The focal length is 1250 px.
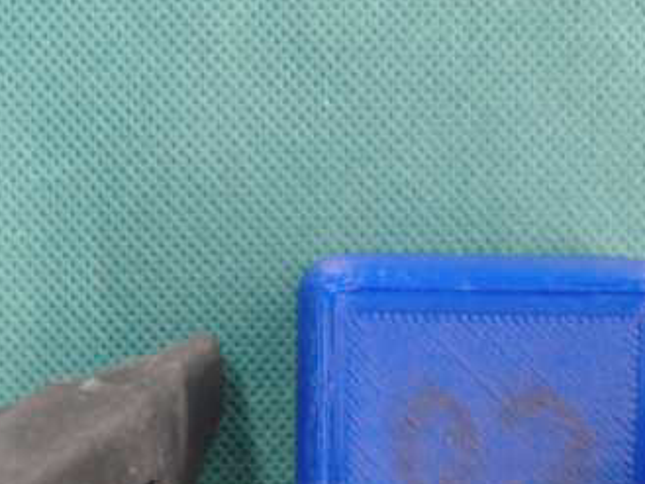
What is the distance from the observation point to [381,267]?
138mm

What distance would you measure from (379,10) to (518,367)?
2.33 inches

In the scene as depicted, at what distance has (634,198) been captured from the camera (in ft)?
0.554

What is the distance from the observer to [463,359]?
13.6 cm

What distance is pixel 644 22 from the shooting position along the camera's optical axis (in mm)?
169

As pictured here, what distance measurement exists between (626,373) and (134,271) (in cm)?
7.1

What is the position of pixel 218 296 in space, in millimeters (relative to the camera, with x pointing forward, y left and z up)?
(173, 14, -8)

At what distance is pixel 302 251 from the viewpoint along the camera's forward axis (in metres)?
0.172

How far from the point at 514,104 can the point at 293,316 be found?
0.042m

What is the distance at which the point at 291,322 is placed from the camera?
172 mm

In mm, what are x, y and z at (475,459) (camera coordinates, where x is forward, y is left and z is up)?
(136, -17, -24)

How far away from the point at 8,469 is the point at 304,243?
70mm

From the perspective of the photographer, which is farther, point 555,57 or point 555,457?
point 555,57

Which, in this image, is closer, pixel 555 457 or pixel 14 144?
pixel 555 457

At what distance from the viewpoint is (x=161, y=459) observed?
0.478 feet

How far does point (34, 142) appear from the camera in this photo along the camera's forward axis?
17.5 cm

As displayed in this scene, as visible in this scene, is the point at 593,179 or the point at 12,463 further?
the point at 593,179

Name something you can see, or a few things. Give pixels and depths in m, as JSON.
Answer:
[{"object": "blue block", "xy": [489, 435], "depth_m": 0.136}]
